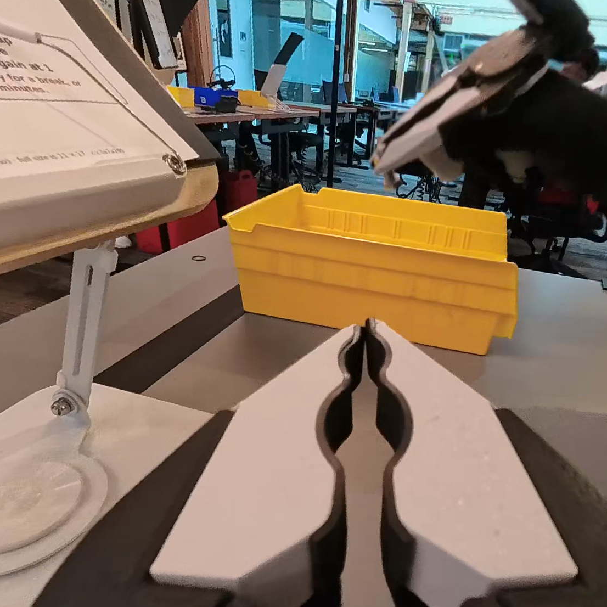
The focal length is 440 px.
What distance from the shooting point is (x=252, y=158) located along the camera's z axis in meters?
3.827

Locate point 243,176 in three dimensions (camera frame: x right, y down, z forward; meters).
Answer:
(-0.396, -0.879, 3.575)

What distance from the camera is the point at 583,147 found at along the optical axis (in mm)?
346

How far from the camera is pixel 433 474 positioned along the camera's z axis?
73mm

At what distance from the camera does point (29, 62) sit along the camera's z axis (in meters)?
0.246

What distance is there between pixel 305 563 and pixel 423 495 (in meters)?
0.022

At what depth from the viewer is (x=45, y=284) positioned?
2.341 metres

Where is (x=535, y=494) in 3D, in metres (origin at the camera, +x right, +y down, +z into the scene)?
(0.040, 0.033, 0.066)

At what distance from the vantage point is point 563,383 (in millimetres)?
384

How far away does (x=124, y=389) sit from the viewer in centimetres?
37.0

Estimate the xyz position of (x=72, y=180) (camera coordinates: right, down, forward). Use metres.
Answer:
(-0.085, -0.043, 0.193)

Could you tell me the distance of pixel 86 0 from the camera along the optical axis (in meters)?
0.308

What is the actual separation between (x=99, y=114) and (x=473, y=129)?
28.1 cm

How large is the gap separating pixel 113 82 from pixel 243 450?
0.260 meters

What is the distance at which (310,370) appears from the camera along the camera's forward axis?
0.107 m
